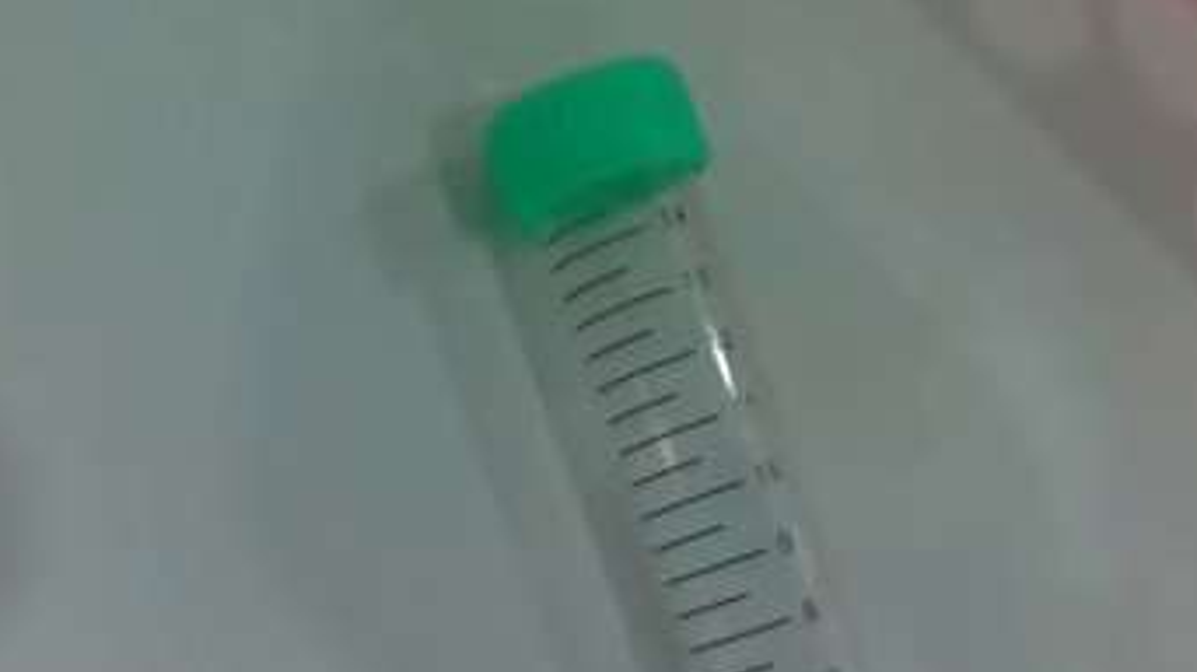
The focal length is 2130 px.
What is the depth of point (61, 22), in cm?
19.3
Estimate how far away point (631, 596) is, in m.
0.19
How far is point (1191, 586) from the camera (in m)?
0.22
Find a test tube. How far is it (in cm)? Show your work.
Pixel: (610, 264)
Opposite edges: (597, 524), (788, 466)
Span in pixels = √((788 - 597)² + (524 - 466)²) = 200 px
Actual span ≈ 1.8 cm
Distance = focal length · actual span / span in pixels = 2130 · 1.8 / 200 = 19.2 cm
